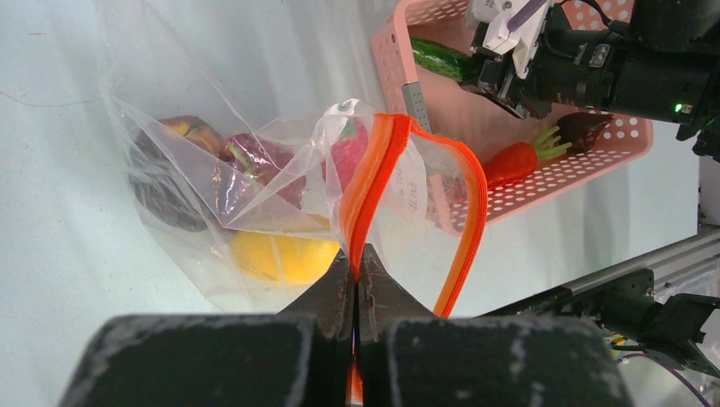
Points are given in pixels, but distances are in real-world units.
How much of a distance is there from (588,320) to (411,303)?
1.842 feet

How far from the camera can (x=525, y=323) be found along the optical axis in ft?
0.111

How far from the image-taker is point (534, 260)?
0.488 metres

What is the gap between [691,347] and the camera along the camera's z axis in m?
0.407

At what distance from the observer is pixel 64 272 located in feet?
0.966

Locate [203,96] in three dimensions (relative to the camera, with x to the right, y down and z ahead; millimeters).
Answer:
(-138, -94, 316)

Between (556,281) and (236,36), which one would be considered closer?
(236,36)

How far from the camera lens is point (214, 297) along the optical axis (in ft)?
1.103

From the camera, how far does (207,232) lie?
29.5cm

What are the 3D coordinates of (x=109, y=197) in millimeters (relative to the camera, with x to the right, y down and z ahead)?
(-209, -5, 299)

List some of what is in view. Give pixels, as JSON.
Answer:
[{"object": "yellow lemon-like fruit", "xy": [280, 256]}, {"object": "orange-red zipper", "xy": [374, 174]}]

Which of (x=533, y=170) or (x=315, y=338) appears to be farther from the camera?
(x=533, y=170)

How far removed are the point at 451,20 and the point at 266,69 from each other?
0.207m

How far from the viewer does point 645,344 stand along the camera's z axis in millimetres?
459

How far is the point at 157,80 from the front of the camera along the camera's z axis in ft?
0.988

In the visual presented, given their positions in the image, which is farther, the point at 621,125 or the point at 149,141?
the point at 621,125

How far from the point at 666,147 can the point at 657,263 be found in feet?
0.606

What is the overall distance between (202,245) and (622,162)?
0.443 meters
